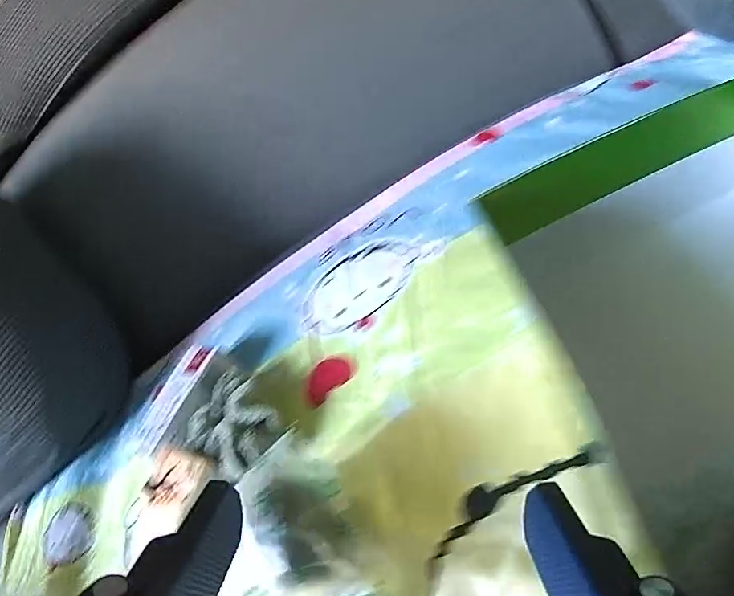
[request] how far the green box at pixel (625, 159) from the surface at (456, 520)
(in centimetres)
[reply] Around 18.8 centimetres.
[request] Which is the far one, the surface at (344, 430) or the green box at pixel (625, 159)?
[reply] The surface at (344, 430) is deeper.
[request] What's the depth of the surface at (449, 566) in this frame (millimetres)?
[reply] Roughly 177 millimetres.
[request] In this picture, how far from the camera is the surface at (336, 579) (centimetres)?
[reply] The surface at (336, 579) sits about 17.4 centimetres away.
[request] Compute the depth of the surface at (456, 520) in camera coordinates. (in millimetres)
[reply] It's about 193 millimetres away.
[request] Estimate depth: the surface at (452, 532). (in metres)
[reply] 0.188 metres or so.
